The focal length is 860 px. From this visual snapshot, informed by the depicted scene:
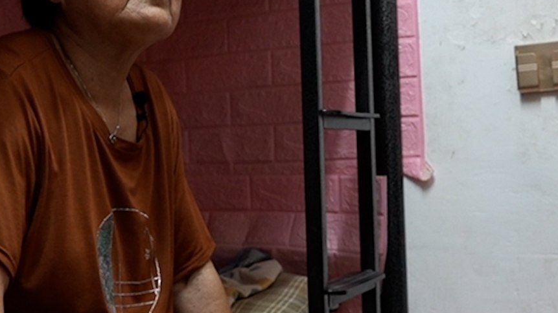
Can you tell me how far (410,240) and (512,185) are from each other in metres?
0.31

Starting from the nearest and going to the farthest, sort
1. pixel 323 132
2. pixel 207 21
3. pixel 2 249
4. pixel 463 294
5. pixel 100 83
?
pixel 2 249 < pixel 100 83 < pixel 323 132 < pixel 463 294 < pixel 207 21

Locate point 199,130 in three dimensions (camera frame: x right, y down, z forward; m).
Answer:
(-0.26, -0.08, 2.80)

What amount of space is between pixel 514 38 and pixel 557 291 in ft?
2.10

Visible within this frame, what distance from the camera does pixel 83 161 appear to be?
1383mm

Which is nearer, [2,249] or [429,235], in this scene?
[2,249]

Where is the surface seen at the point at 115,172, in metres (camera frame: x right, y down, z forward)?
(-0.27, 0.03, 1.45)

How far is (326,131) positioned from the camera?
2.46 metres

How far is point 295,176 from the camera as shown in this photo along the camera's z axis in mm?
2636

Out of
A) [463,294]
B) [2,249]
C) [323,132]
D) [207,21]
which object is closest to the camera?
[2,249]

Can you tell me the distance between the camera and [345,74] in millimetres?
2526

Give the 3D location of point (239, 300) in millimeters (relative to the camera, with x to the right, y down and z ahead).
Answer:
(-104, 380, 2271)

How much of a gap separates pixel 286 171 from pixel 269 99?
23 centimetres

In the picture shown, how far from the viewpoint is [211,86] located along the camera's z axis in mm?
2783

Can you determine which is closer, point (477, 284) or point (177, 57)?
point (477, 284)

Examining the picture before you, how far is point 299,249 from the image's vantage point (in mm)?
2593

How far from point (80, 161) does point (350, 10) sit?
134 cm

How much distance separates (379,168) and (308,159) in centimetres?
45

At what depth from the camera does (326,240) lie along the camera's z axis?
1.91 meters

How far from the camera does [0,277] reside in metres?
1.20

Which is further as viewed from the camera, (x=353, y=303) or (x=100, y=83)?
(x=353, y=303)

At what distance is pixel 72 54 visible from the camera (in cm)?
151

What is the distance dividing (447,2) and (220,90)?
839mm
